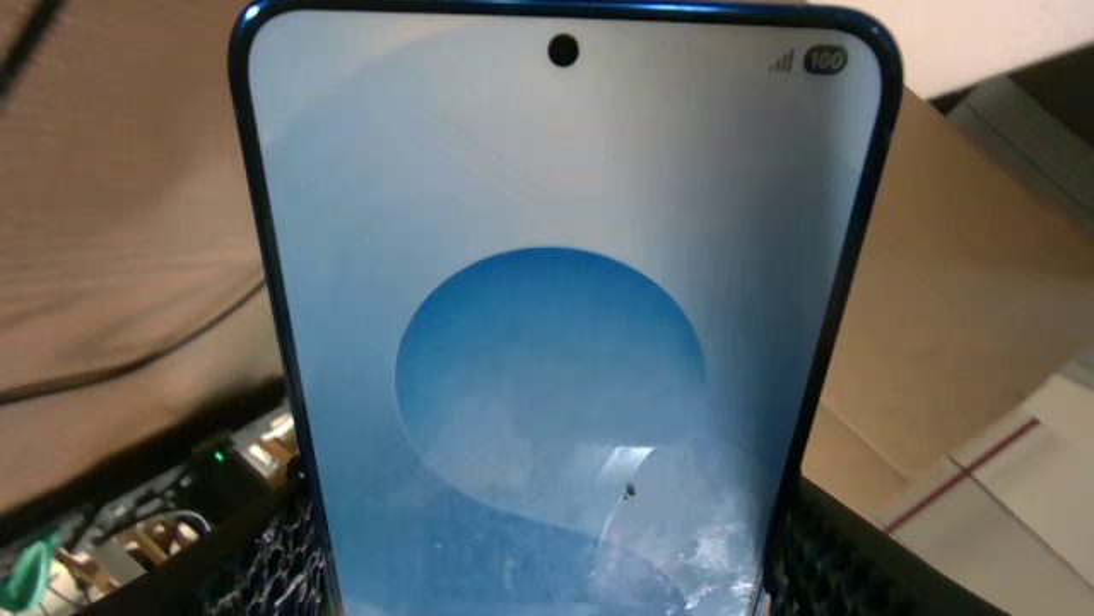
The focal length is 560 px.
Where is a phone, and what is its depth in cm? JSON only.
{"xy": [564, 178], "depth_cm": 6.9}
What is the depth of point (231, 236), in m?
0.325
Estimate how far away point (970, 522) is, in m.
2.610
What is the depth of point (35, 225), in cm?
21.2
